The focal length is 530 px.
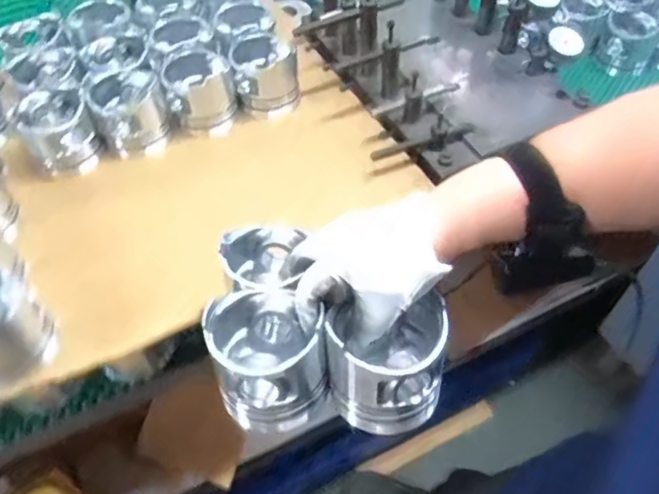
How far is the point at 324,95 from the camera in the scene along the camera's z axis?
0.830m

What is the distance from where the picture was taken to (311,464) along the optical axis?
1244 mm

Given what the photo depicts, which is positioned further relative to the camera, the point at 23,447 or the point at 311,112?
the point at 311,112

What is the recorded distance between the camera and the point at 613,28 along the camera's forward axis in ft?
3.592

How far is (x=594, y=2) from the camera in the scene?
3.877ft

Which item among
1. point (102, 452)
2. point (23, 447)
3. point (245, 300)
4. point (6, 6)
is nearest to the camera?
point (245, 300)

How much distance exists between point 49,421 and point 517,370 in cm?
130.9

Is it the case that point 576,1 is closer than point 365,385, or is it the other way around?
point 365,385

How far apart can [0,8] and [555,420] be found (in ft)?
5.597

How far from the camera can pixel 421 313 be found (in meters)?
0.448

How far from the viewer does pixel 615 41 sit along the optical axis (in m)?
1.095

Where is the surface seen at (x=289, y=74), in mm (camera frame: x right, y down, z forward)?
(-56, -241, 745)

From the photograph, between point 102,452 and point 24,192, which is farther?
point 102,452

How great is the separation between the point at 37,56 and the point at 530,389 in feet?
4.780

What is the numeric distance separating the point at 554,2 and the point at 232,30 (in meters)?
0.498

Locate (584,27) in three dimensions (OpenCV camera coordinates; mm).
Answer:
(527, -454, 1100)

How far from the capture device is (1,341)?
0.504 meters

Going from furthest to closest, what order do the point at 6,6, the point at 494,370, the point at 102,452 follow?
the point at 494,370 > the point at 6,6 > the point at 102,452

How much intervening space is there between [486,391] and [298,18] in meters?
1.155

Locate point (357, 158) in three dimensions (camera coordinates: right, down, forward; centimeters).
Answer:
(3.9, -12.2, 73.8)

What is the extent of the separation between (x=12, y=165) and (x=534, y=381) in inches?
56.32

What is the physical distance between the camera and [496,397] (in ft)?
5.135

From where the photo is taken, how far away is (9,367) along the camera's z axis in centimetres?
52.4
